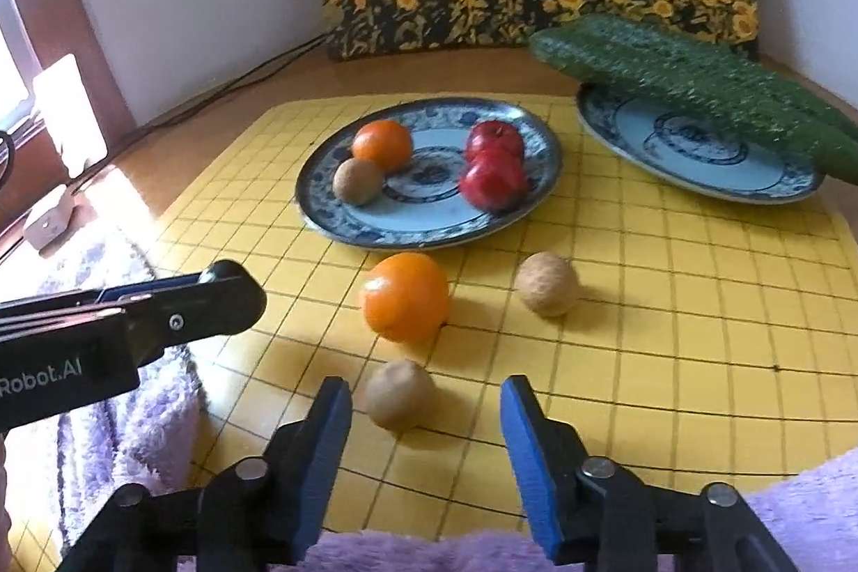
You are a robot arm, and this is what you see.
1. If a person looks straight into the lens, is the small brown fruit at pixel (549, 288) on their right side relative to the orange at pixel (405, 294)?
no
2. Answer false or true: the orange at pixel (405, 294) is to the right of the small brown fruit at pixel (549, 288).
false
